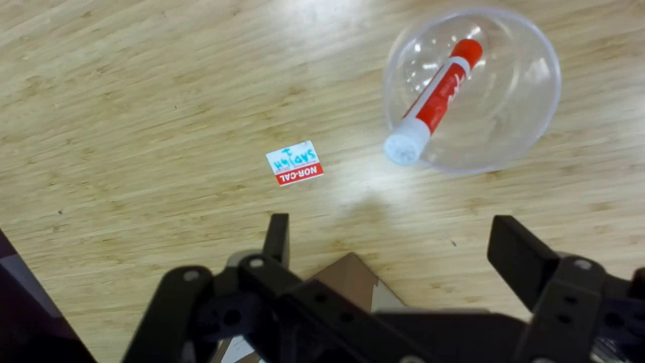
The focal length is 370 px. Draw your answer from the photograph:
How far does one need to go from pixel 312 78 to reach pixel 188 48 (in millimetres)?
119

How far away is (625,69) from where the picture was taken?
277mm

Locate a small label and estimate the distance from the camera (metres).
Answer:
[295,163], 0.371 metres

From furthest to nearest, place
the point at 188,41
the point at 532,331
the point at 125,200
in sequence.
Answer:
the point at 125,200 > the point at 188,41 > the point at 532,331

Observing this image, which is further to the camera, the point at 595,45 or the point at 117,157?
the point at 117,157

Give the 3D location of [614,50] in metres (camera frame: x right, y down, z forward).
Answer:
(0.214, -0.098, 0.272)

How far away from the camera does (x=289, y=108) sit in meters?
0.345

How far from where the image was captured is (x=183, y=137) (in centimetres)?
38.4

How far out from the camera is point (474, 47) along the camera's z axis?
263mm

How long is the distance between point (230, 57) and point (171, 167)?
14.6cm

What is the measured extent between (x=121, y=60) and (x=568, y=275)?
1.299 ft

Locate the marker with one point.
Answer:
[436,100]

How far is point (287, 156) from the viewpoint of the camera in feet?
1.210

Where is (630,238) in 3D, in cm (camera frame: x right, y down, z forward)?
(27.9, 5.0, 33.6)

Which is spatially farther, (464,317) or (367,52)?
(367,52)

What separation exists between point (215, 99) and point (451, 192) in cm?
24.4

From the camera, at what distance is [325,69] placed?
321mm

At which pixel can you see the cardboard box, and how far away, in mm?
[349, 279], 372 mm

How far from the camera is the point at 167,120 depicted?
1.243ft

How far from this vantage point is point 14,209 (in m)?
0.494
